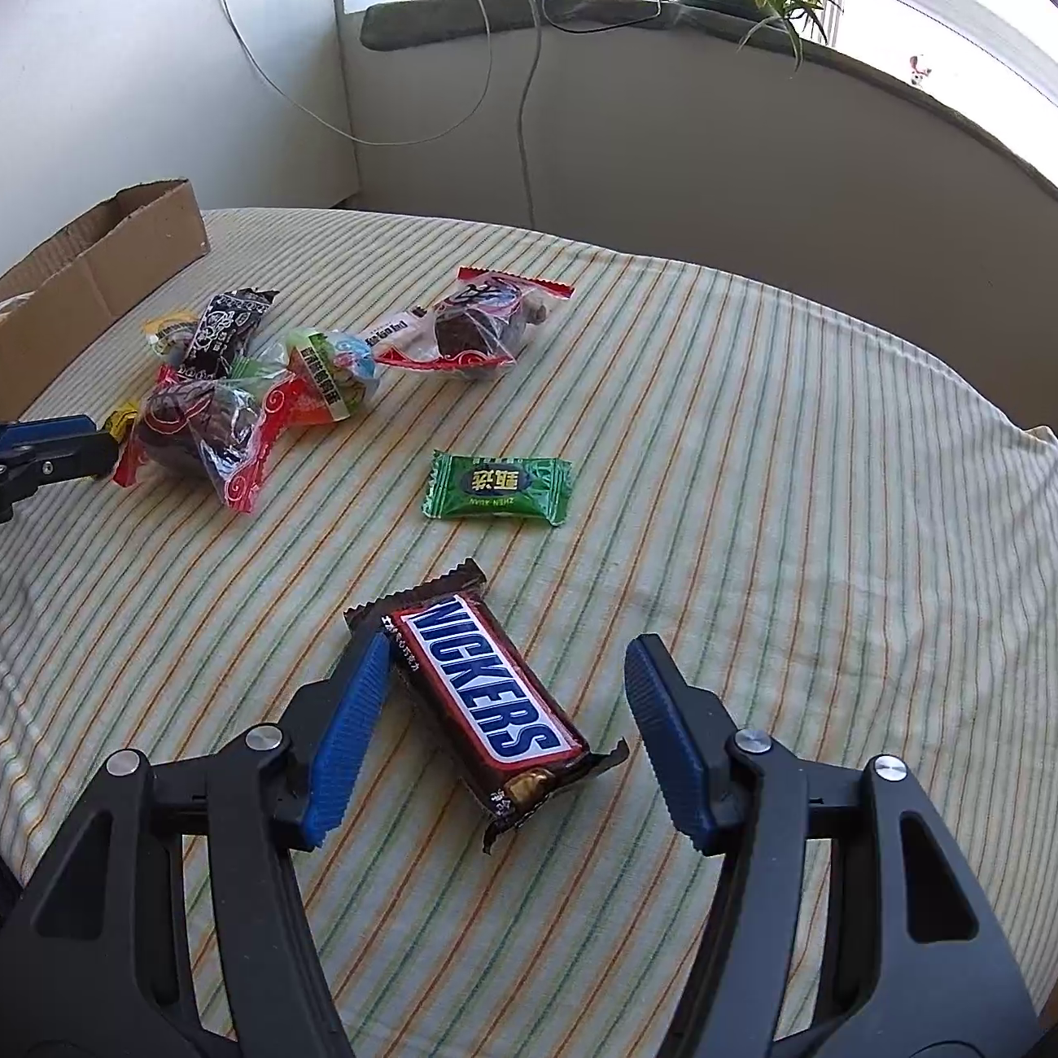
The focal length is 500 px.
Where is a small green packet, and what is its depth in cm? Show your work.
Location: (465, 487)
Edges: (427, 483), (569, 493)
Size in pixels = sqrt((569 - 427)**2 + (493 - 483)**2) = 142 px
Real size ~ 4.8 cm
Distance = focal length * real size / size in pixels = 500 * 4.8 / 142 = 16.9 cm
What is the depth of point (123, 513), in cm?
16.2
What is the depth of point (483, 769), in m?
0.10
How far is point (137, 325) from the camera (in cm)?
24.8
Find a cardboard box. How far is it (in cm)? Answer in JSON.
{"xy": [107, 259], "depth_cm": 22.0}
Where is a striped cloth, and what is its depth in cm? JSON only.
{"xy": [849, 548], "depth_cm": 14.7}
